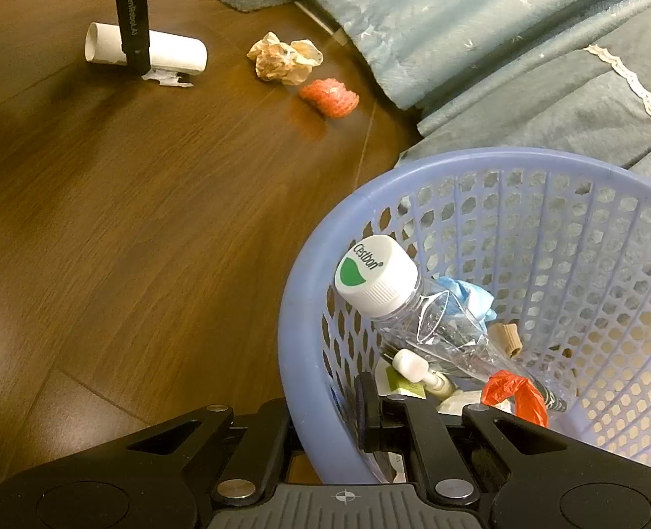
Give a pixel on the crumpled beige paper, and its distance along the optical axis in cm.
(x=283, y=60), 35.7 cm
distance from camera to the spot at (x=54, y=122)? Reply in plain English.
Roughly 17.0 cm from the viewpoint.
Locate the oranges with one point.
I can't find the oranges in this picture.
